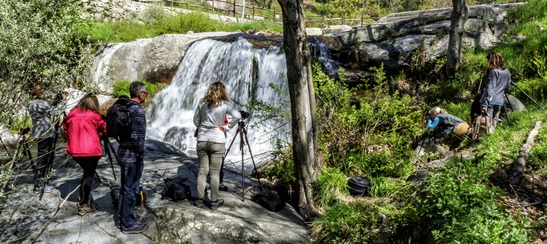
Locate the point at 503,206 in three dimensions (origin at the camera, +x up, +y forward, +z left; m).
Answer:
(-0.81, 3.02, -2.21)

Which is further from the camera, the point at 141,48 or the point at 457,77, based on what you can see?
the point at 141,48

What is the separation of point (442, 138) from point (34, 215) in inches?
318

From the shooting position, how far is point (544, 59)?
8.05 metres

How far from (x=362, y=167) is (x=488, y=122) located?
2.51 meters

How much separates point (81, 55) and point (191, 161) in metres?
3.62

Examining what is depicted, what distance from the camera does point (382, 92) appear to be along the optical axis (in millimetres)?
8719

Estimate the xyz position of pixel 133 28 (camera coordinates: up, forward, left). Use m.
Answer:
(5.31, 17.72, 7.92)

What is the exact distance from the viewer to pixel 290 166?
19.6 ft

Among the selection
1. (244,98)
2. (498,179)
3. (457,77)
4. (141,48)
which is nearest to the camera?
(498,179)

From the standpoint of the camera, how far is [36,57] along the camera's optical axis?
4.20 meters

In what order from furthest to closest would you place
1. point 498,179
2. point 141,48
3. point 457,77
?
point 141,48 > point 457,77 > point 498,179

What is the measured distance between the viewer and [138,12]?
21.3 m

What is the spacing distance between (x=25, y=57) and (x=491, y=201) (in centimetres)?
527

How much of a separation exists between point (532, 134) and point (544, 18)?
7309mm

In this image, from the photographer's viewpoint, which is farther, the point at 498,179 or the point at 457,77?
the point at 457,77

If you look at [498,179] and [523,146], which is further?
[523,146]

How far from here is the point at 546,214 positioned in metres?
3.18

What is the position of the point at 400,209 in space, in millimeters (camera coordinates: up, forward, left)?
(-1074, 3832, -1557)

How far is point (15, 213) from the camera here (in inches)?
164

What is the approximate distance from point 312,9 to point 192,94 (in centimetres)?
3705

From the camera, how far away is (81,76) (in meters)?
4.43

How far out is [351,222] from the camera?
4.13 meters
